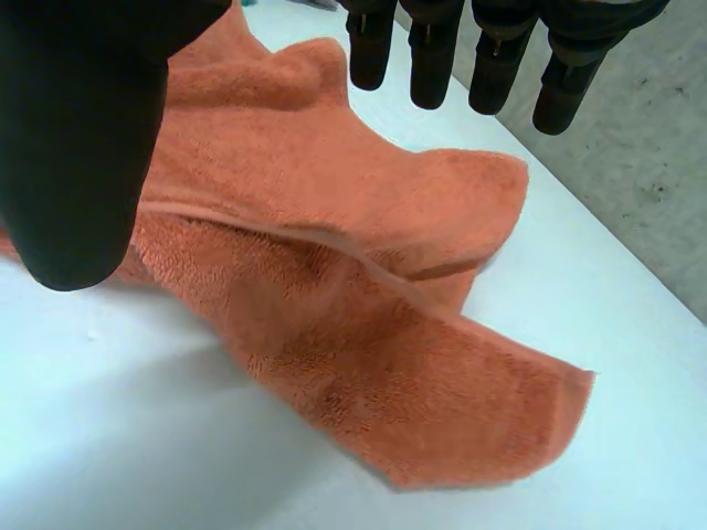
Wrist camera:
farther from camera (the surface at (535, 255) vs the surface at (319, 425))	The surface at (535, 255).
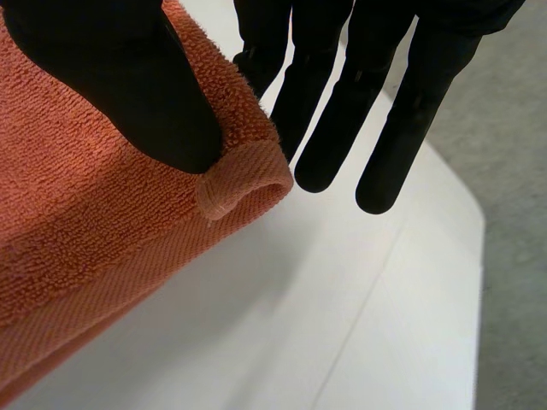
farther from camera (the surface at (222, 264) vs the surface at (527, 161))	The surface at (527, 161).
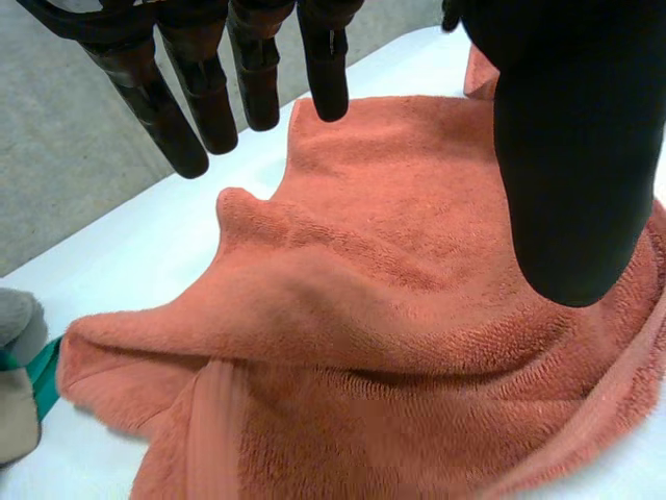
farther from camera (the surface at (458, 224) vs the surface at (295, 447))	The surface at (458, 224).
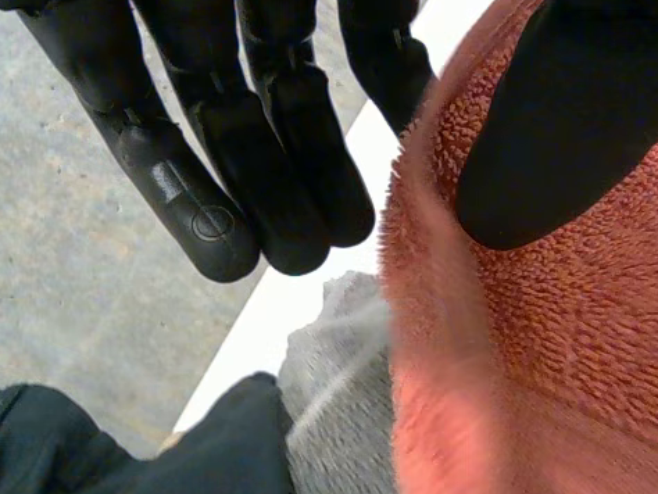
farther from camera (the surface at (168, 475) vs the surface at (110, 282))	The surface at (110, 282).
